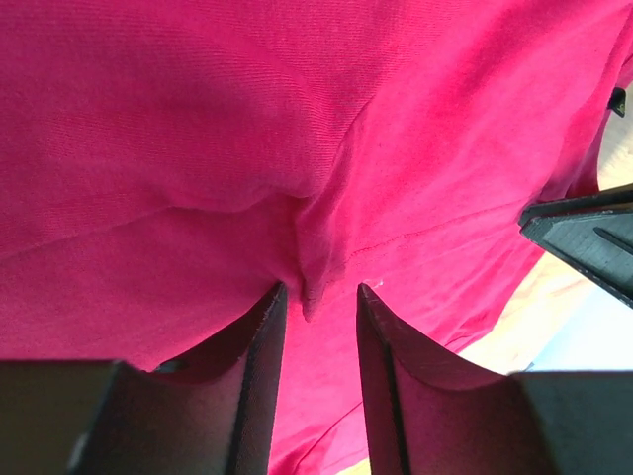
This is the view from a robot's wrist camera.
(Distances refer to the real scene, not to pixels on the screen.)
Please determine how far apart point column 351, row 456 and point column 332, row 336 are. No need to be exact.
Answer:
They're about 196 mm apart.
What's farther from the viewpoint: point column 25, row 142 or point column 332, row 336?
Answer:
Point column 332, row 336 is the farther one.
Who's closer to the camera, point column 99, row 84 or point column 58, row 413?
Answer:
Point column 58, row 413, by the look of it.
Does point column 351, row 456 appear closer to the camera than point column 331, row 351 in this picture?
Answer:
No
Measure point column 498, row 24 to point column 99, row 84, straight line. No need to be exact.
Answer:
~124 mm
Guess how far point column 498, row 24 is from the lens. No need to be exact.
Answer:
Its depth is about 128 mm.
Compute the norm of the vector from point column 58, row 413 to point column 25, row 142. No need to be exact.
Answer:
It's about 64 mm.
